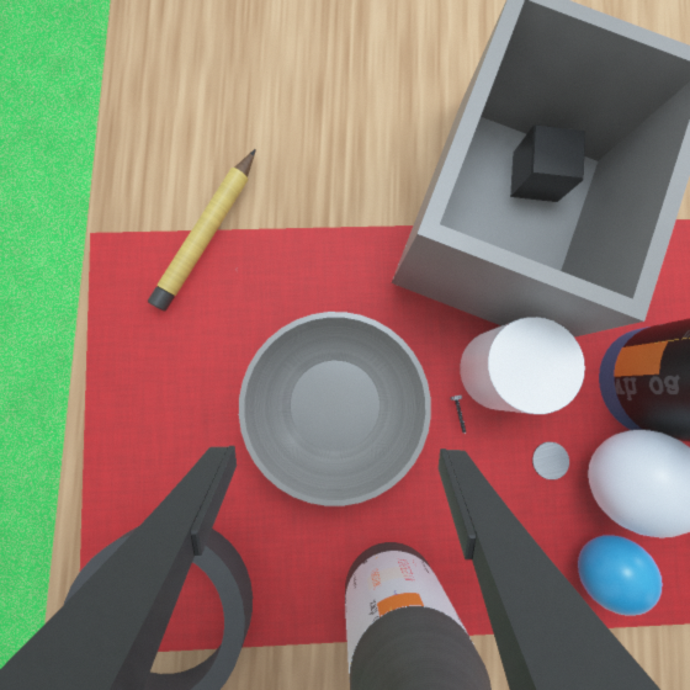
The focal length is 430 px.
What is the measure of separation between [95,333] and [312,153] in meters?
0.182

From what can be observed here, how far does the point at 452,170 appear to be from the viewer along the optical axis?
0.636 feet

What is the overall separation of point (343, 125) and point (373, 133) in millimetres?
22

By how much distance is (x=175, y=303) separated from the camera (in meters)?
0.271

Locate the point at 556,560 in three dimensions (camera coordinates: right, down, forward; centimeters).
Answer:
(12.9, 13.1, 26.0)

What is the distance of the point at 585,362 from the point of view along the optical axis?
274mm

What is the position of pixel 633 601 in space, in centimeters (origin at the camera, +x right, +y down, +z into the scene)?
(15.0, 13.3, 22.2)

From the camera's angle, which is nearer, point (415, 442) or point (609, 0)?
point (415, 442)

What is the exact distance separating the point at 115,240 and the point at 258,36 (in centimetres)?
17.1

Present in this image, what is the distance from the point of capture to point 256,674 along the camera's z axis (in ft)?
0.821

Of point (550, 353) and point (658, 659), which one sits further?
point (658, 659)

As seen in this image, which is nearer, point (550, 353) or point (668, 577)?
point (550, 353)

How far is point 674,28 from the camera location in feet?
0.997

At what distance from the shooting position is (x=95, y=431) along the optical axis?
26.1 centimetres

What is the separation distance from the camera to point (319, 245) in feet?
0.912

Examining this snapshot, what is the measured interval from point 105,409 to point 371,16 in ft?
1.042

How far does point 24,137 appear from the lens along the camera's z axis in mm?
1087
